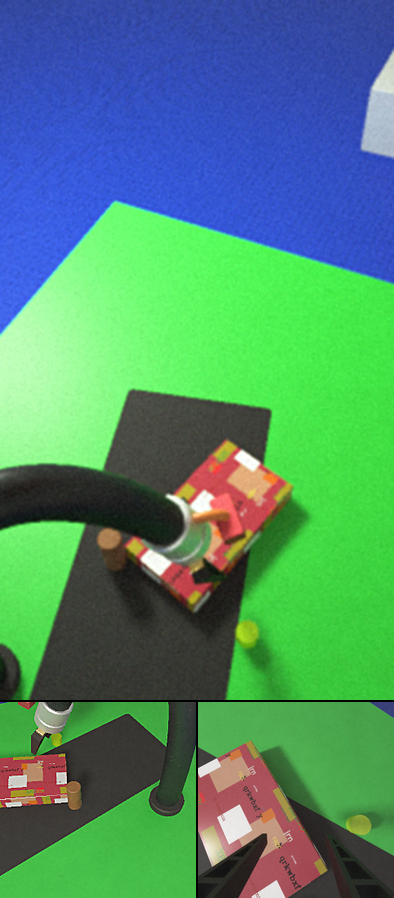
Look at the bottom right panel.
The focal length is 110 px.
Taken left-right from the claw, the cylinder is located 9.4 centimeters right.
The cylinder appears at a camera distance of 17.6 centimeters.
